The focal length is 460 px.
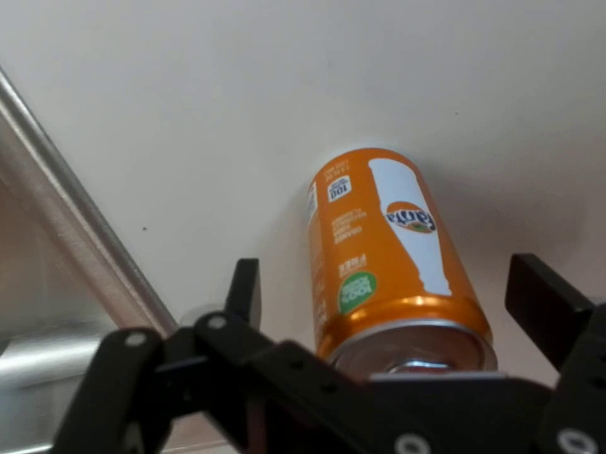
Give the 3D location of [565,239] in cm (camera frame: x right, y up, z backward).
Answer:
(14.1, -0.7, -25.0)

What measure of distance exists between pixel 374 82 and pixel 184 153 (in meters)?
0.090

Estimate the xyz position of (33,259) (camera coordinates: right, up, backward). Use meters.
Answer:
(-0.219, -0.026, -0.372)

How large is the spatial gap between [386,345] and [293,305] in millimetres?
139

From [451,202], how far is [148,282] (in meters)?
0.171

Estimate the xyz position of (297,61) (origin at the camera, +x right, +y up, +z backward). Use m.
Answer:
(-0.002, 0.068, -0.187)

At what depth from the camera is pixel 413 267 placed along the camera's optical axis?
148mm

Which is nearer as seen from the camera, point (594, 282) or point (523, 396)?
point (523, 396)

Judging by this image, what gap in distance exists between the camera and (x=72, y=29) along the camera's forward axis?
0.580 feet

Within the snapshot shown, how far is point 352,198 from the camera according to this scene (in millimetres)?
183

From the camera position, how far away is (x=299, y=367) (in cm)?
9.0

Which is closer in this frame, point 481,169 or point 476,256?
point 481,169

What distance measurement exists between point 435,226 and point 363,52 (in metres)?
0.076

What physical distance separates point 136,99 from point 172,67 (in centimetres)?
2.2

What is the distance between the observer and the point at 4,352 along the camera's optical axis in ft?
1.432

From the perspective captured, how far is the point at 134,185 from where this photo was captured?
8.69 inches

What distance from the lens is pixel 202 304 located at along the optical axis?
27.1 centimetres

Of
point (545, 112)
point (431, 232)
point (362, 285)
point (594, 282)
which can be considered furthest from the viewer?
point (594, 282)

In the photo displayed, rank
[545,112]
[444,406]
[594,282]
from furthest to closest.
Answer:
[594,282]
[545,112]
[444,406]

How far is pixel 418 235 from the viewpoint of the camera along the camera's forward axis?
16.2cm

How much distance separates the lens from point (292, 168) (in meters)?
0.217

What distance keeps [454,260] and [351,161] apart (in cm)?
6.6
